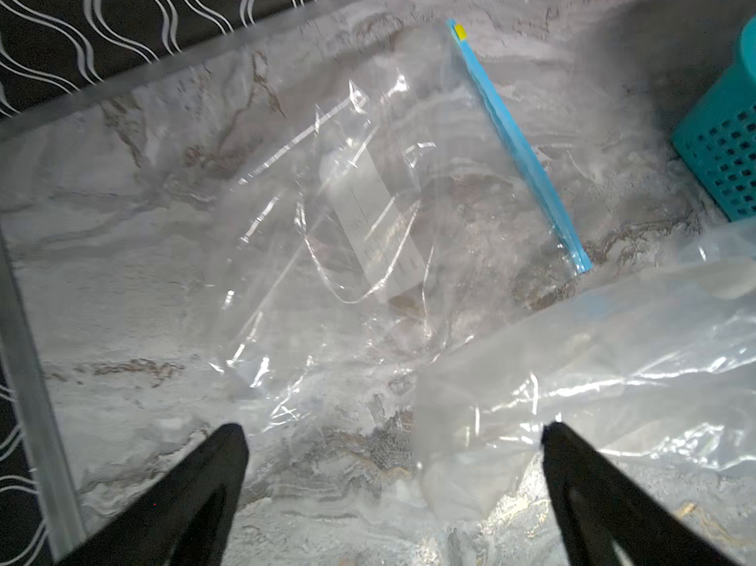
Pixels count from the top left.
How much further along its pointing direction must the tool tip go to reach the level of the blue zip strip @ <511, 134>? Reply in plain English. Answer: Depth-wise, along the approach, the blue zip strip @ <511, 134> lies in front of the fingers by 26.9 centimeters.
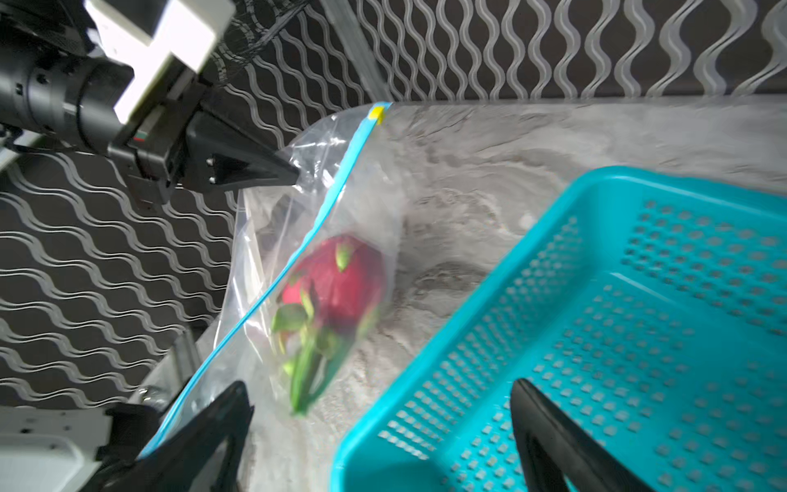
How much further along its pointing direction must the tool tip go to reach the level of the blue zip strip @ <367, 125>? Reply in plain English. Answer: Depth-wise, along the approach, the blue zip strip @ <367, 125> lies in front of the fingers by 14.8 centimeters.
